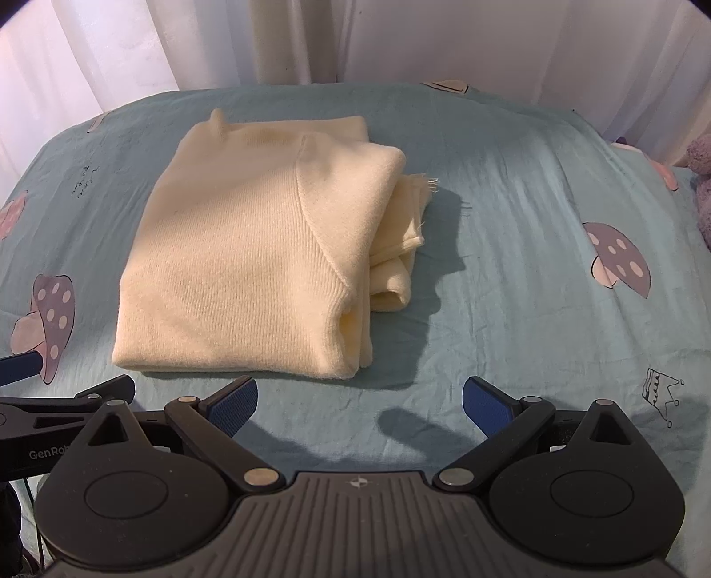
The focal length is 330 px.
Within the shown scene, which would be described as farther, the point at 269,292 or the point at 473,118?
the point at 473,118

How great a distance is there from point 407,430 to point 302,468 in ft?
0.228

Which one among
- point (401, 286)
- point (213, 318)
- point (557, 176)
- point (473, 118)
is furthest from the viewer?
point (473, 118)

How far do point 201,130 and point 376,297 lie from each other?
0.893ft

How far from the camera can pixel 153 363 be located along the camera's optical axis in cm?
19.1

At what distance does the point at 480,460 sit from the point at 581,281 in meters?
0.248

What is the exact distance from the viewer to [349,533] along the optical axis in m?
0.043

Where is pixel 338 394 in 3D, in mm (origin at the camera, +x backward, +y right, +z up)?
(-205, -14, -58)

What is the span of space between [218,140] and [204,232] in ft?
0.474

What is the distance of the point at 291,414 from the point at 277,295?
0.075m

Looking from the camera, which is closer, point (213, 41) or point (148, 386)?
point (148, 386)

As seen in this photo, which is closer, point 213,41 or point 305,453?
point 305,453

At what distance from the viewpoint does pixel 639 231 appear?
0.268 metres

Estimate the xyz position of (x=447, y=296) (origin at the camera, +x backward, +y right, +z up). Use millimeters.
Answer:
(-235, 63, 5)

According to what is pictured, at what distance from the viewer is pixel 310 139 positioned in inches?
10.66

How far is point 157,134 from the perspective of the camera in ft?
1.169

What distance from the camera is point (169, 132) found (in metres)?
0.355

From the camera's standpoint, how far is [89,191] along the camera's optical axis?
1.038 ft

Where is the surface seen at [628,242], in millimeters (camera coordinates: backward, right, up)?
(-261, 283, 65)

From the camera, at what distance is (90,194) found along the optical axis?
12.32 inches

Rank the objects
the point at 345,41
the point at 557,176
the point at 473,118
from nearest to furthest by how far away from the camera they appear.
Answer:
the point at 557,176
the point at 473,118
the point at 345,41

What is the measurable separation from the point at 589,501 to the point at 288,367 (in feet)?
0.550

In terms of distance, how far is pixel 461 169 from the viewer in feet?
0.981
